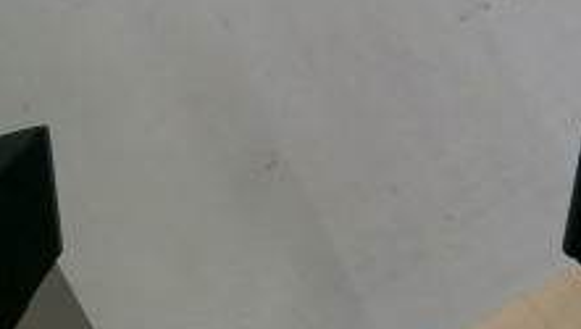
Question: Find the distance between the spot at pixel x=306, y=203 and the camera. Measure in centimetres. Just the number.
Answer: 24.8

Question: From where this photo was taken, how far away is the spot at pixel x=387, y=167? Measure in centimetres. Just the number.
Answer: 25.0

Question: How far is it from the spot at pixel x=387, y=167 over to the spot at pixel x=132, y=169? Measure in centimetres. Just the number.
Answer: 11.0

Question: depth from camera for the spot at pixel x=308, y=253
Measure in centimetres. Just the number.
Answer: 24.8

